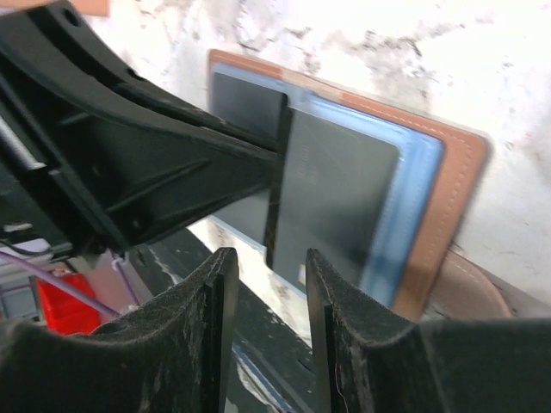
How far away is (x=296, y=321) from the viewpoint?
0.705 feet

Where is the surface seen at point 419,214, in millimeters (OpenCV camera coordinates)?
(50, 3, 127)

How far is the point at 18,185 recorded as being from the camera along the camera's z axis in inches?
5.60

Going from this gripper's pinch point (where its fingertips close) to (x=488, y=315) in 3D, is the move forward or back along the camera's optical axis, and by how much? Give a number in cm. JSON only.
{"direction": "back", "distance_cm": 2.6}

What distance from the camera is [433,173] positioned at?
4.79 inches

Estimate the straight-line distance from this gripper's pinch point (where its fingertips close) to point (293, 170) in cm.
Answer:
4.3

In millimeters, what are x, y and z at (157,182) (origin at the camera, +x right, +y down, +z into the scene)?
(-51, -10, 163)

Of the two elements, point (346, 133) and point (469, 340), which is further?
point (346, 133)

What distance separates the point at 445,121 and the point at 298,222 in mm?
79

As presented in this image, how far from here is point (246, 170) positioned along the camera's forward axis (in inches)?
6.67

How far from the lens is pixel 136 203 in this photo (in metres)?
0.167

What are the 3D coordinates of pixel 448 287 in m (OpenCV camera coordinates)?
(0.062, 0.029, 0.131)

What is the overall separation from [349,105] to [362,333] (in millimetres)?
105

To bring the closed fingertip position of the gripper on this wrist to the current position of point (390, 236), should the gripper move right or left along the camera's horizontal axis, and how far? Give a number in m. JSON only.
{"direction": "right", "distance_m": 0.044}

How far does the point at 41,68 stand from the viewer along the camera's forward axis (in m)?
0.128

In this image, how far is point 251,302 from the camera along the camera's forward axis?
252 millimetres

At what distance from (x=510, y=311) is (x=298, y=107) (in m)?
0.112

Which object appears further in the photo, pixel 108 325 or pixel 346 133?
pixel 346 133

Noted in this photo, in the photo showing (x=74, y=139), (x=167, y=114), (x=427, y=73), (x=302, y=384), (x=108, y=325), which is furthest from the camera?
(x=302, y=384)

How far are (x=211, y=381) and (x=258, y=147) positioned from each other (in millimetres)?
111

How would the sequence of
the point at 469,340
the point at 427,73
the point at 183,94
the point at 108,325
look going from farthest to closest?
the point at 183,94 → the point at 427,73 → the point at 108,325 → the point at 469,340

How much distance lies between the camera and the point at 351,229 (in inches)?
5.93

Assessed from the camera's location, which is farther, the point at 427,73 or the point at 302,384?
the point at 302,384

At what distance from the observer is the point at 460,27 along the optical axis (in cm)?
11.2

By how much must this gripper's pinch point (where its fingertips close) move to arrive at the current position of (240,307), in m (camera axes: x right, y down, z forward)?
(-0.023, 0.052, 0.117)

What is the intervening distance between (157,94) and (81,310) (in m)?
0.667

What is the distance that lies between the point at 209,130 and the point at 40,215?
0.076 metres
